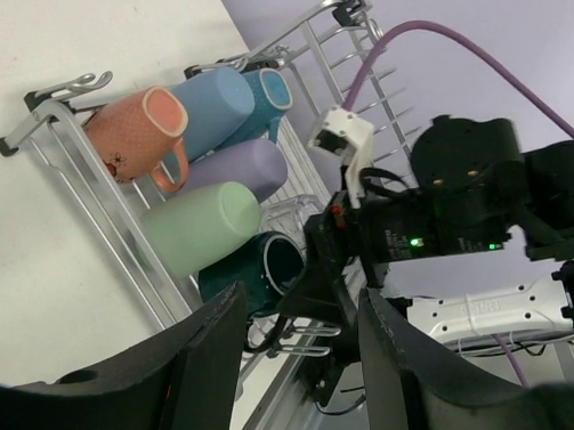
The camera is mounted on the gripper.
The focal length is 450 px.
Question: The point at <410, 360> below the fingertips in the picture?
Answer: Yes.

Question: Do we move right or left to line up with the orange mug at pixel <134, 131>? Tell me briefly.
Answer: Left for the orange mug at pixel <134, 131>.

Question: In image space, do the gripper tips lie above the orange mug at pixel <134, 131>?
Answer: No.

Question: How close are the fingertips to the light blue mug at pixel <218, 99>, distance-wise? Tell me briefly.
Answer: 13.1 inches away.

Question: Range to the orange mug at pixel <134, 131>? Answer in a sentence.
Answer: The camera is 14.7 inches from the orange mug at pixel <134, 131>.

